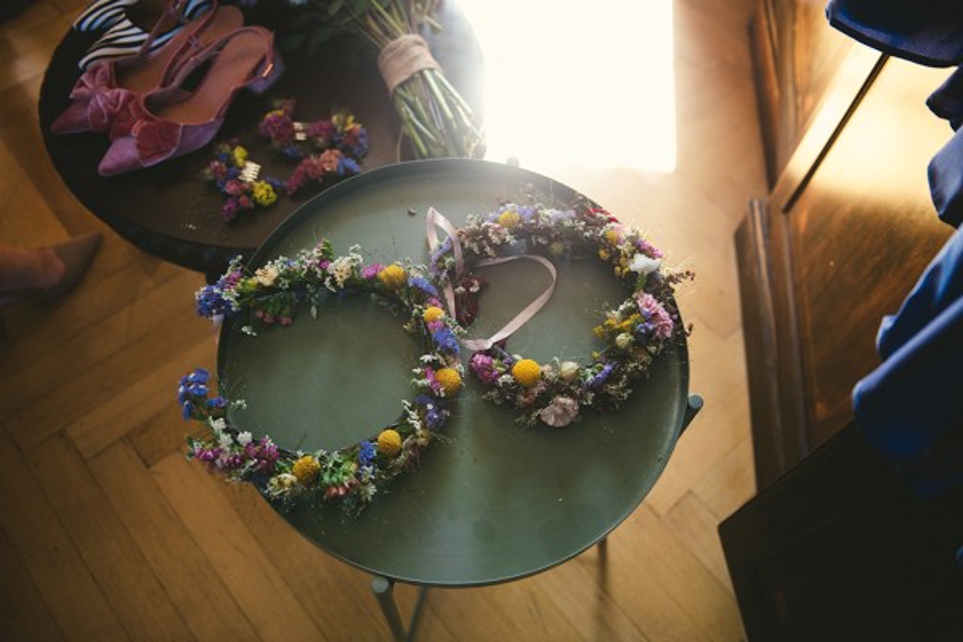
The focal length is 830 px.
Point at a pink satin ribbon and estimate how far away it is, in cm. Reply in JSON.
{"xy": [461, 267], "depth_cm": 78.8}
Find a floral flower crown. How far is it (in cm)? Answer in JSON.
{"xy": [281, 308], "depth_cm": 78.4}
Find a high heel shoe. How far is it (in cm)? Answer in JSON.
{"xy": [191, 109], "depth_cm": 94.3}
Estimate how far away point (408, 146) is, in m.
0.942
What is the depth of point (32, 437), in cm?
107.4
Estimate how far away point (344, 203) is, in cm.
84.2
